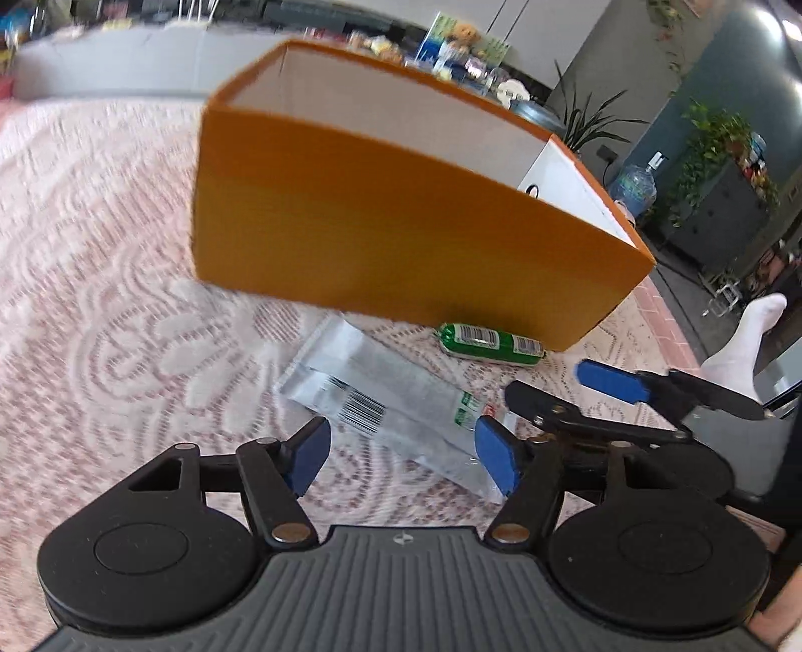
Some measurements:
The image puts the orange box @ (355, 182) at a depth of 16.0cm.
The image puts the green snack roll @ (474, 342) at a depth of 23.4cm.
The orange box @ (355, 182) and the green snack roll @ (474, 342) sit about 12.5cm from each other.
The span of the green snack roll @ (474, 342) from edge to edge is 2.0cm.
